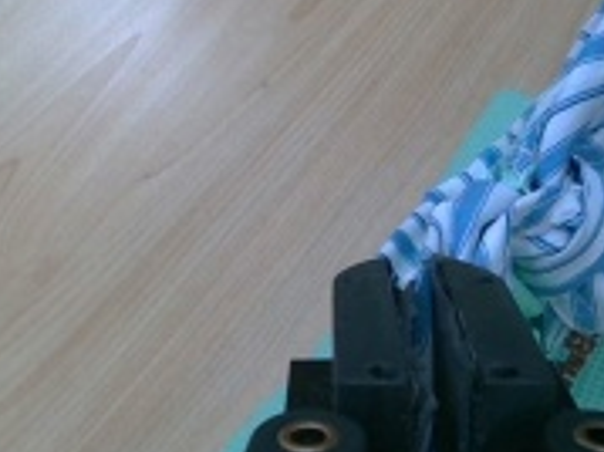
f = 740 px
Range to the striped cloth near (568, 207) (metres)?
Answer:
0.132 m, roughly.
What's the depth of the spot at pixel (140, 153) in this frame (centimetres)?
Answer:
Depth: 27.1 cm.
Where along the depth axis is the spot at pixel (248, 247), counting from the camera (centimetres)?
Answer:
It's about 24.1 cm away.
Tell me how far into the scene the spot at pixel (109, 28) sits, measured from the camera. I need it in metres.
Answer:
0.311 m or so.
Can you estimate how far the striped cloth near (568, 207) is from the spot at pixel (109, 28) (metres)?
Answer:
0.232 m
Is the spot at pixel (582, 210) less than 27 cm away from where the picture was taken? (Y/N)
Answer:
Y.
